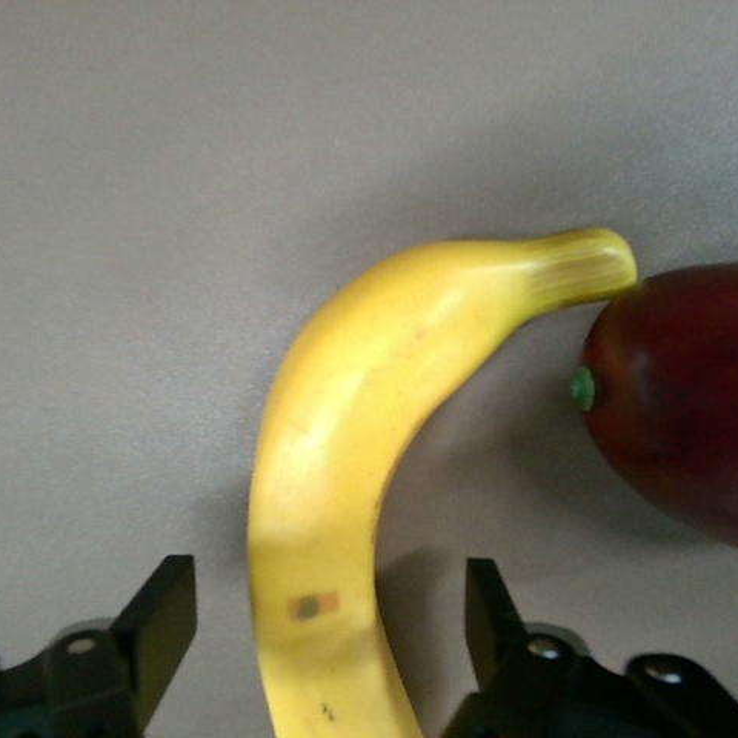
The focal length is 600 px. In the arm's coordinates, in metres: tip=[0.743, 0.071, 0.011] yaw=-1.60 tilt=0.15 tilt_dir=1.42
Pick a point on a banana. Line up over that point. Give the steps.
Banana: pixel (411, 329)
Spot straight below the gripper: (328, 600)
Error right in the image ≈ 0.025 m
Error up in the image ≈ 0.075 m
Image right, in the arm's axes = (cos(yaw), sin(yaw)) = (cos(-1.60), sin(-1.60)) = (-0.029, -1.000)
Image up, in the arm's axes = (-sin(yaw), cos(yaw)) = (1.000, -0.029)
Move = error right × image right + error up × image up = 0.025 × (-0.029, -1.000) + 0.075 × (1.000, -0.029) = (0.074, -0.027) m
Goal = tip + move = (0.743, 0.071) + (0.074, -0.027) = (0.817, 0.044) m
Distance to move = √(0.074² + (-0.027)²) = 0.079 m
Lined up to begin with (within 0.02 m)? 0.079 ≥ 0.02, so no
